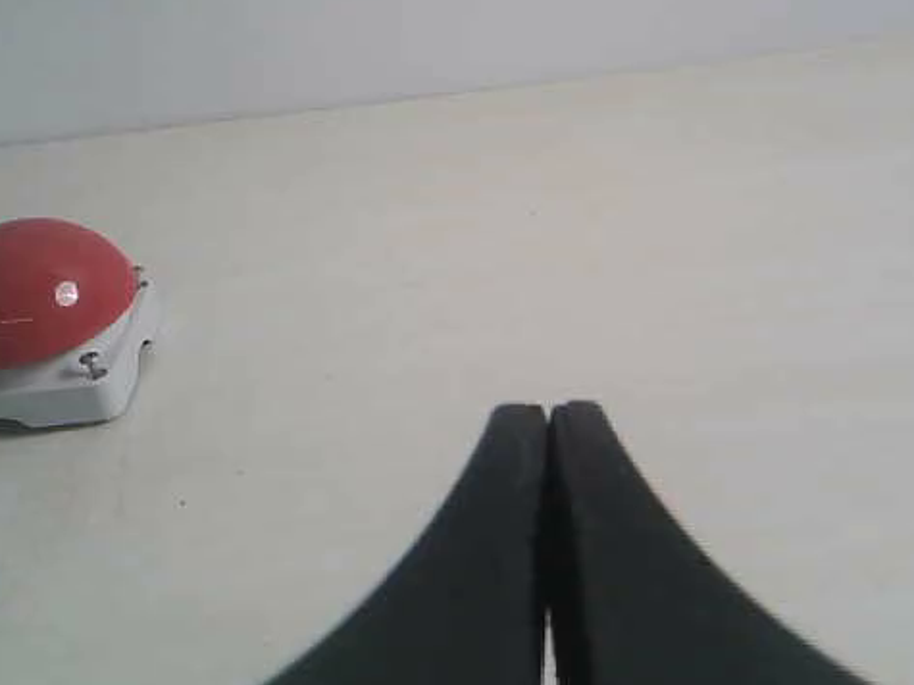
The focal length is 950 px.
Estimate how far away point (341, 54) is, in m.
0.665
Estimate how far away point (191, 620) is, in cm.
32.8
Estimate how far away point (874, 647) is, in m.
0.294
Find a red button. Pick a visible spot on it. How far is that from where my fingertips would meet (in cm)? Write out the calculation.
Where the fingertips would meet: pixel (549, 475), depth ≈ 12.0 cm
Red button: pixel (31, 326), depth ≈ 40.3 cm
Forward = object depth − fingertip depth = 40.3 − 12.0 = 28.3 cm
Right of the fingertips ≈ -21.4 cm
Down from the fingertips ≈ 1.5 cm
Distance = √(forward² + right² + down²) = √(28.3² + (-21.4)² + 1.5²) = 35.5 cm
